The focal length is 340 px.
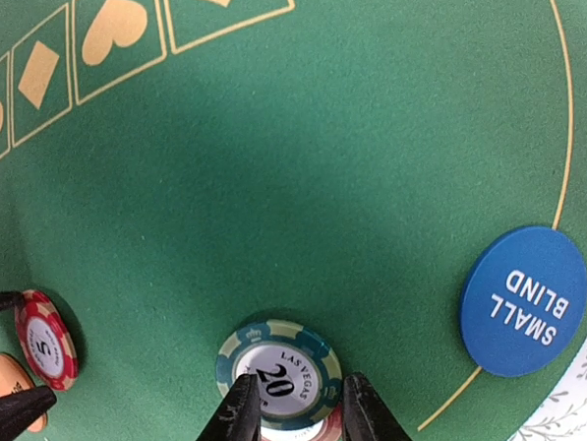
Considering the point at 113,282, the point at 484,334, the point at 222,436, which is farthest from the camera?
the point at 113,282

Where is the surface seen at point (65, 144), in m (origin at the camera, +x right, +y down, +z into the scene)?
(-0.088, -0.029, 0.107)

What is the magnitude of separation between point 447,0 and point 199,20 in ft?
0.267

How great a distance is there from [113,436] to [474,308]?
0.156 m

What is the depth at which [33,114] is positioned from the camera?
10.9cm

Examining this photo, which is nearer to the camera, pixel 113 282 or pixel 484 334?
pixel 484 334

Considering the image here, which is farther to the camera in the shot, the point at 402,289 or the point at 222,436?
the point at 402,289

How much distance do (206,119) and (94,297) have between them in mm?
78

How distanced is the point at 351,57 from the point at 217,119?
0.044m

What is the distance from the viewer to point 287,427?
9.3cm

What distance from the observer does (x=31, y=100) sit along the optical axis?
0.109m

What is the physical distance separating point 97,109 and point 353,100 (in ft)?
0.293

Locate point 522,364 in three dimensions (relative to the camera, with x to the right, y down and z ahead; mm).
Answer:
(74, 47, 84)

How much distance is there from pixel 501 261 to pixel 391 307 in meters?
0.035

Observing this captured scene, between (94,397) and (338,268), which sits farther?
(94,397)

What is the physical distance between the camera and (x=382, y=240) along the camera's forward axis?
9.2 cm

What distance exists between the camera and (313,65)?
0.299 ft

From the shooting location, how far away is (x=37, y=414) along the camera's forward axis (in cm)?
9.5

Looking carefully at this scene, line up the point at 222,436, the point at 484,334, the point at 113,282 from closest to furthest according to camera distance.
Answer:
1. the point at 222,436
2. the point at 484,334
3. the point at 113,282

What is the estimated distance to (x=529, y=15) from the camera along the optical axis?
0.078m

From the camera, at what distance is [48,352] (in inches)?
4.28

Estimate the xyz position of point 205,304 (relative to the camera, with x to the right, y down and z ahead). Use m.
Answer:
(-0.028, 0.027, 0.102)

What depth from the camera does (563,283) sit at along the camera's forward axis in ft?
0.263
